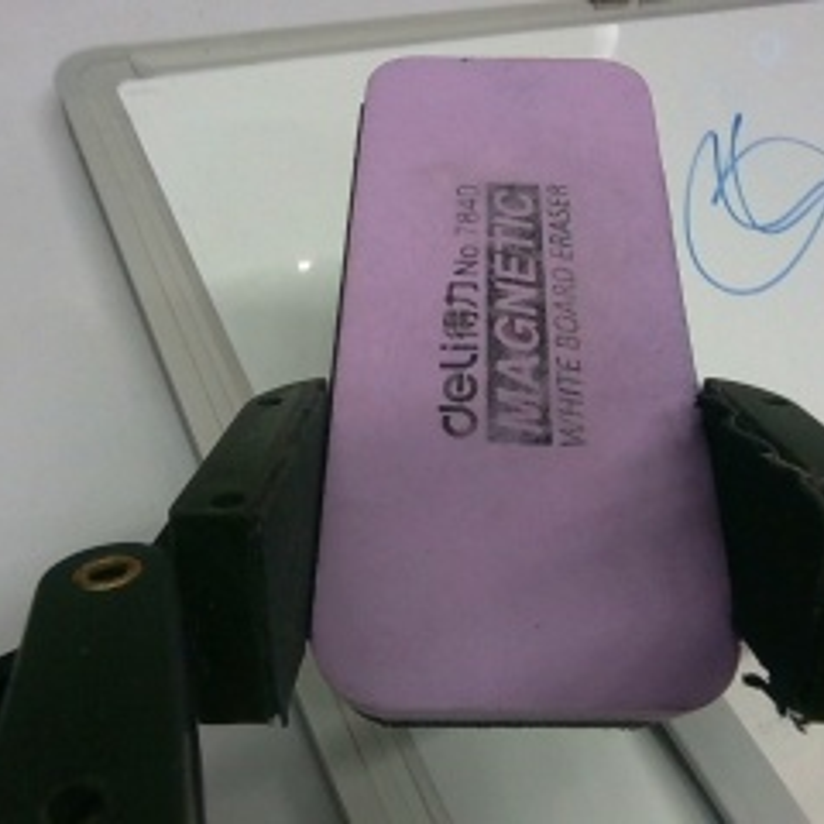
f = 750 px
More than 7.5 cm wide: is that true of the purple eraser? no
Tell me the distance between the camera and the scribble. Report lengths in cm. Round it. It's roughly 26 cm from the lens.
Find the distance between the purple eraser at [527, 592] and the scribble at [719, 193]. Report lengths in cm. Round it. It's about 22 cm.
